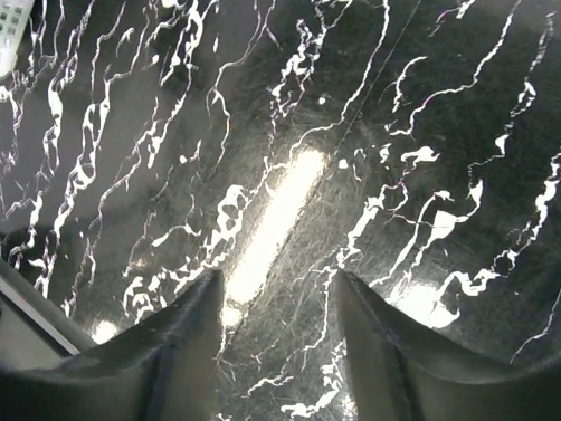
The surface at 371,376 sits 5 inches from the camera.
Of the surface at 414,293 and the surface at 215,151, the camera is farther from the surface at 215,151.
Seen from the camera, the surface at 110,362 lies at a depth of 3 inches.
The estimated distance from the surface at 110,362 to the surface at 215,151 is 11 inches.
